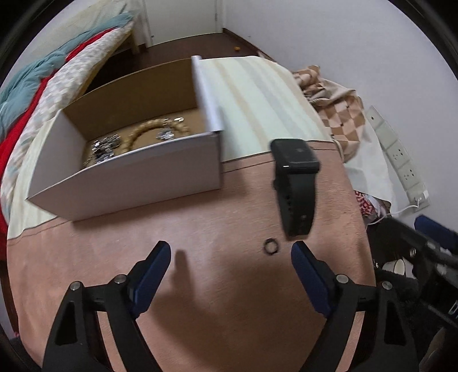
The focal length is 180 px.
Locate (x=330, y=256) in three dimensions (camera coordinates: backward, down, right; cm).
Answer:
(-13.1, 5.5, 8.8)

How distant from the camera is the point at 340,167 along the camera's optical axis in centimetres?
17.1

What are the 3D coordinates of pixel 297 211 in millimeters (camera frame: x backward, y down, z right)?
(-114, 12, 47)

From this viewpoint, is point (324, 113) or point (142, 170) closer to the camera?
point (142, 170)

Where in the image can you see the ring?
(270, 246)

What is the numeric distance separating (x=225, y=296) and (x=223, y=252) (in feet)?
0.116

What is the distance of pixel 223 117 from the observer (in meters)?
0.191

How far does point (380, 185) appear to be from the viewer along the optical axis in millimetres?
422

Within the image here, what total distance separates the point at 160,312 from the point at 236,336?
6.4 cm

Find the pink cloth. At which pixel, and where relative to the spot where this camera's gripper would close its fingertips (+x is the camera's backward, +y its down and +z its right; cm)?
(200,286), offset (0.9, 3.7, -2.3)

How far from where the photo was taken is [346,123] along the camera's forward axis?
0.491 metres

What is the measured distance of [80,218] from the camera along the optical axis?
0.132 metres

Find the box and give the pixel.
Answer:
[129, 177]

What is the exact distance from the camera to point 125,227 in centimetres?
13.8

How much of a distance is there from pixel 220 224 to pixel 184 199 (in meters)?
0.039

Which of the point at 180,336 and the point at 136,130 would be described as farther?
the point at 136,130

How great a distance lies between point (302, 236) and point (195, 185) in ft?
0.325

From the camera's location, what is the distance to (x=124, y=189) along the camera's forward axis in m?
0.113

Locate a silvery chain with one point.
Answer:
(103,144)

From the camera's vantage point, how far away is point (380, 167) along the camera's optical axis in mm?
456

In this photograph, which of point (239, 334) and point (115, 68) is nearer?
point (239, 334)

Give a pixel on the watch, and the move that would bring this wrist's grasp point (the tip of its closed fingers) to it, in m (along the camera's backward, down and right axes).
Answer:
[295, 186], offset (0.020, -0.040, 0.043)
